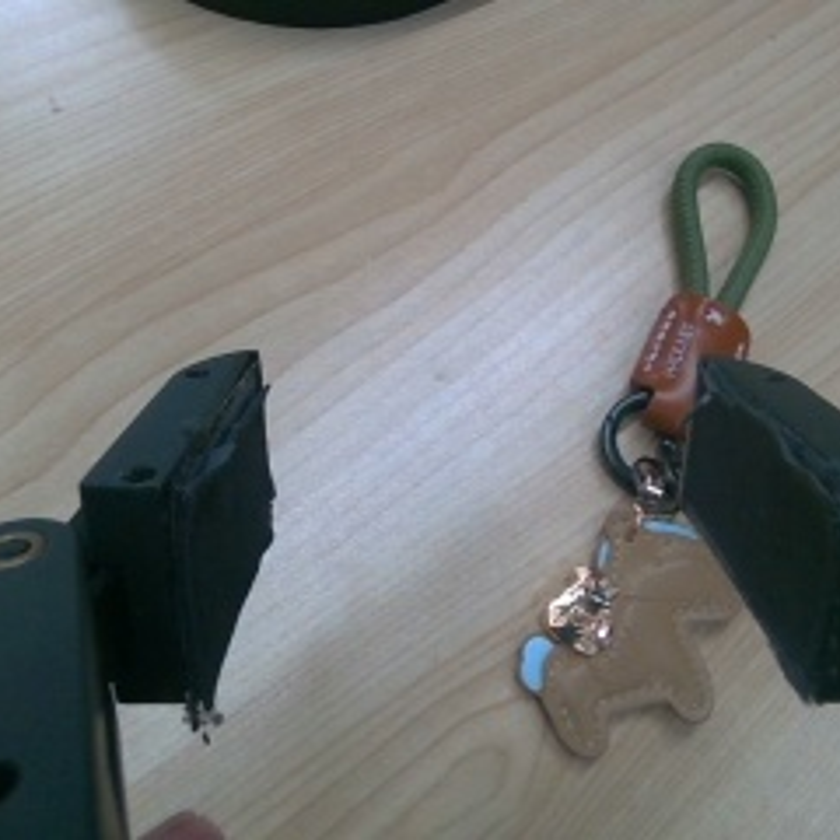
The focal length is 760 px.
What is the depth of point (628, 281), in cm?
21.9
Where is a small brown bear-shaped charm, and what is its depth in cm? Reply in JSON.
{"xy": [614, 659], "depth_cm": 17.3}
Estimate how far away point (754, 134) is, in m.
0.25
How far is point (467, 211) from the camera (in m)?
0.22
